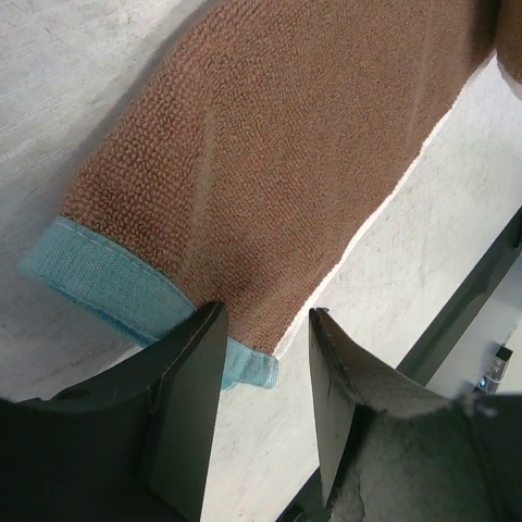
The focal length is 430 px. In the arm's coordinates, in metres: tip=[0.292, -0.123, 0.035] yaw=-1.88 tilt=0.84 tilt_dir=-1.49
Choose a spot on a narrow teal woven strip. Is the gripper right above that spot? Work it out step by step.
Narrow teal woven strip: at (83, 265)
Going straight down, the gripper lands at: (237, 295)
Gap right in the picture ≈ -0.050 m
Gap up in the picture ≈ 0.039 m
Picture right, in the arm's axes = (cos(yaw), sin(yaw)) = (cos(-1.88), sin(-1.88)) = (-0.304, -0.953)
Picture up, in the arm's axes = (-sin(yaw), cos(yaw)) = (0.953, -0.304)
Move = gap right × picture right + gap up × picture up = -0.050 × (-0.304, -0.953) + 0.039 × (0.953, -0.304) = (0.052, 0.036) m
Goal = tip + move = (0.292, -0.123) + (0.052, 0.036) = (0.344, -0.087) m
Distance to move = √(0.052² + 0.036²) = 0.063 m
Lined up (within 0.02 m)? 0.063 ≥ 0.02, so no
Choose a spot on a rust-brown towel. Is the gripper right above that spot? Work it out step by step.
Rust-brown towel: at (288, 111)
Going straight down, the gripper lands at: (237, 295)
Gap right in the picture ≈ 0.029 m
Gap up in the picture ≈ 0.061 m
Picture right, in the arm's axes = (cos(yaw), sin(yaw)) = (cos(-1.88), sin(-1.88)) = (-0.304, -0.953)
Picture up, in the arm's axes = (-sin(yaw), cos(yaw)) = (0.953, -0.304)
Move = gap right × picture right + gap up × picture up = 0.029 × (-0.304, -0.953) + 0.061 × (0.953, -0.304) = (0.049, -0.046) m
Goal = tip + move = (0.292, -0.123) + (0.049, -0.046) = (0.341, -0.169) m
Distance to move = √(0.049² + (-0.046)²) = 0.067 m
Lined up (within 0.02 m)? 0.067 ≥ 0.02, so no
